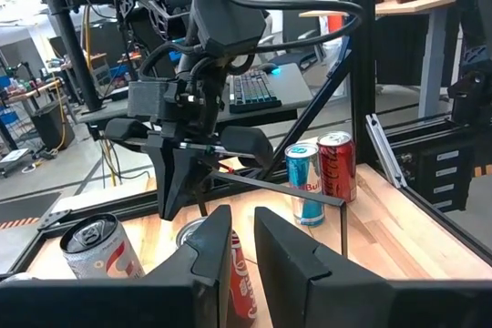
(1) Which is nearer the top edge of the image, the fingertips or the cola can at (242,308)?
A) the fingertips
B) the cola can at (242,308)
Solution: A)
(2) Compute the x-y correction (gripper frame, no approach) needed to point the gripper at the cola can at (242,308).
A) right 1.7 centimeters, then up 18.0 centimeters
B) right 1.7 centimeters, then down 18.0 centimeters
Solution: B)
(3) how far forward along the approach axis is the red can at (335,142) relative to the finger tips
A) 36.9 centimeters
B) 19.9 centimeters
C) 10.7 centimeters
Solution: A)
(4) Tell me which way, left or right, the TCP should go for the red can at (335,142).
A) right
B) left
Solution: A)
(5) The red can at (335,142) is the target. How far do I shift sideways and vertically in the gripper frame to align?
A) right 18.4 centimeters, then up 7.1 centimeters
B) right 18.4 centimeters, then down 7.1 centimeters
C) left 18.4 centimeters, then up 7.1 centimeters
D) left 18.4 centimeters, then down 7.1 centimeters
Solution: B)
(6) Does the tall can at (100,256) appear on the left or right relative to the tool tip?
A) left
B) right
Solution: A)
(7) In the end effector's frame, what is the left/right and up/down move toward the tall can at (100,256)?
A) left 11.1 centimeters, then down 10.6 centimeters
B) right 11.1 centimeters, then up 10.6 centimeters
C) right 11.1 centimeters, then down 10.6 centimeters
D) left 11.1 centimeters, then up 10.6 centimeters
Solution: A)
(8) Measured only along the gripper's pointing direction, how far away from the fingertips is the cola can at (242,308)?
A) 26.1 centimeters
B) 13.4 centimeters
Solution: B)
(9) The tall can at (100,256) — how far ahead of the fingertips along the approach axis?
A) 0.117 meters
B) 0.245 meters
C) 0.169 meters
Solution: A)
